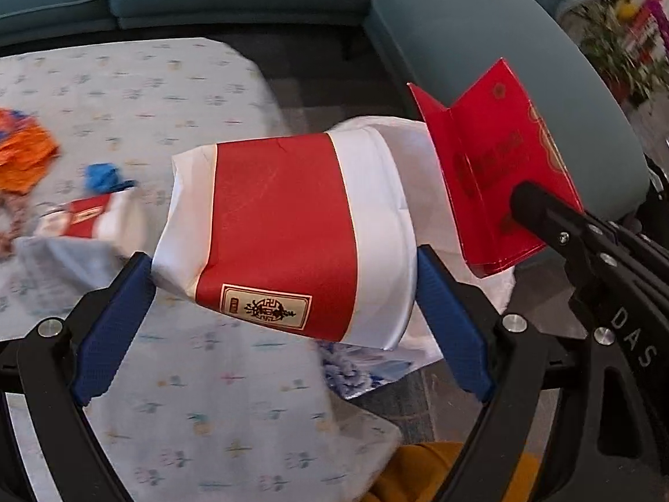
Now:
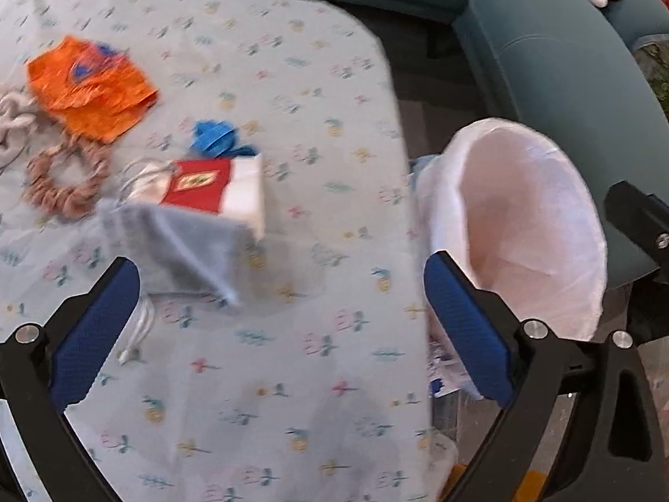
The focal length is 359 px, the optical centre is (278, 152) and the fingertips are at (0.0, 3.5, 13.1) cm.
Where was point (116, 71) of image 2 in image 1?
[25, 133]
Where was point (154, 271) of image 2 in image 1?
[64, 290]
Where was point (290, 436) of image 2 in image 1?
[192, 421]
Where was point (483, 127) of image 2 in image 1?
[350, 126]
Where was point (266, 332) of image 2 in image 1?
[157, 332]
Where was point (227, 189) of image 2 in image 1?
[101, 218]
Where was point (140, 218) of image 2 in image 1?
[43, 249]
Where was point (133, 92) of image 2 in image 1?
[39, 148]
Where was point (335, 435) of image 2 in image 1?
[233, 419]
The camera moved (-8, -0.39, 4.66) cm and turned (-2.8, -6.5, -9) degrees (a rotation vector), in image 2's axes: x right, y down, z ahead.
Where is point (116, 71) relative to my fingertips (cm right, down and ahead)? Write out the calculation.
In image 1: (25, 133)
Lens distortion: too large to triangulate
Depth ≈ 28.3 cm
Right of the camera ≈ -14.1 cm
Down from the camera ≈ -7.1 cm
From the fingertips = (right, down, depth) − fingertips = (-14.1, -7.1, 28.3) − (0.0, 3.5, 13.1) = (-14.1, -10.6, 15.2) cm
Would closing now pinch that exact spot? no
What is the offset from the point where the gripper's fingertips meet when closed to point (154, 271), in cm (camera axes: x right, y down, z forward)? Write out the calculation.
In image 1: (64, 290)
Lens distortion: too large to triangulate
Depth ≈ 21.5 cm
Right of the camera ≈ -8.1 cm
Down from the camera ≈ 7.8 cm
From the fingertips = (right, down, depth) − fingertips = (-8.1, 7.8, 21.5) − (0.0, 3.5, 13.1) = (-8.1, 4.3, 8.4) cm
Would closing now pinch that exact spot? no
